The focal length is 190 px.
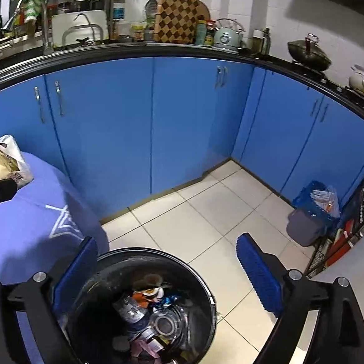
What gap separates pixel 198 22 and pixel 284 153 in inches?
41.85

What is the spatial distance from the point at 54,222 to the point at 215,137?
39.93 inches

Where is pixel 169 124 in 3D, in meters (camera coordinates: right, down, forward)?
(-0.050, -0.247, 0.804)

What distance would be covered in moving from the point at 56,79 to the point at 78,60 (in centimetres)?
8.2

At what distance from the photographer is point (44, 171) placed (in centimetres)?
28.9

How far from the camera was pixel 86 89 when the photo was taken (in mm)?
479

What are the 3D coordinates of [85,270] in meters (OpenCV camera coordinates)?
(-0.052, 0.049, 0.087)

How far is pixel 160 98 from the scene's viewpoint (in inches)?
27.10

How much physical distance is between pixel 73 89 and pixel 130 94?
0.20 m

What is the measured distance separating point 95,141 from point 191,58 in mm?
491

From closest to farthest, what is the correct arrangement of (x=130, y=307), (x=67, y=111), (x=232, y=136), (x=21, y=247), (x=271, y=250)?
(x=21, y=247) → (x=130, y=307) → (x=67, y=111) → (x=271, y=250) → (x=232, y=136)

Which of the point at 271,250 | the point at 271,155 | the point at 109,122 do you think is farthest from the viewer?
the point at 271,155

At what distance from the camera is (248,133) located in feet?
3.97

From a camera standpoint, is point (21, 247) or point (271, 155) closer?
point (21, 247)

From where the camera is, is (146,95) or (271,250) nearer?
(146,95)

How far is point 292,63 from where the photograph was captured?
97.6 centimetres

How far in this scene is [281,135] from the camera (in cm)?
101.8

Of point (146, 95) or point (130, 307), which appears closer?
point (130, 307)

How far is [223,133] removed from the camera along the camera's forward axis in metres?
1.14

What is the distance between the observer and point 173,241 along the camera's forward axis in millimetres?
883

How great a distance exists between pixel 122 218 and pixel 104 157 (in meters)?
0.39

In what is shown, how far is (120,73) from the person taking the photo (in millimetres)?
524

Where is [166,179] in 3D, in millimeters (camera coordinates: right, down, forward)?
(-81, -13, 1022)
